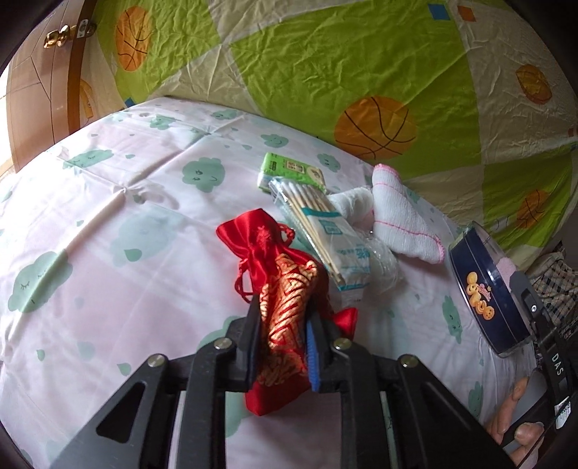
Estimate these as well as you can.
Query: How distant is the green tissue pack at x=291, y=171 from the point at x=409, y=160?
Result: Approx. 30.8 cm
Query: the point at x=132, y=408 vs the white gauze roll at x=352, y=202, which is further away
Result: The white gauze roll at x=352, y=202
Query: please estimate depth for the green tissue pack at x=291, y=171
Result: Approx. 21.7 cm
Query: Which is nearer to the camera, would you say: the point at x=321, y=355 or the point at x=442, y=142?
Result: The point at x=321, y=355
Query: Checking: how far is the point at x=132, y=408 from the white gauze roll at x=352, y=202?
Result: Approx. 22.0 cm
